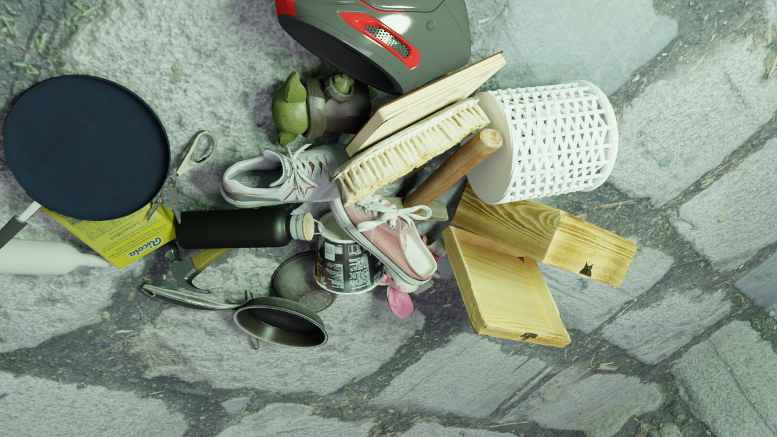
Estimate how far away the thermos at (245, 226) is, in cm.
86.5
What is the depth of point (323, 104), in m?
0.77
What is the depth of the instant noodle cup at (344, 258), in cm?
100.9
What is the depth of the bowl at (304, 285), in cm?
110.0
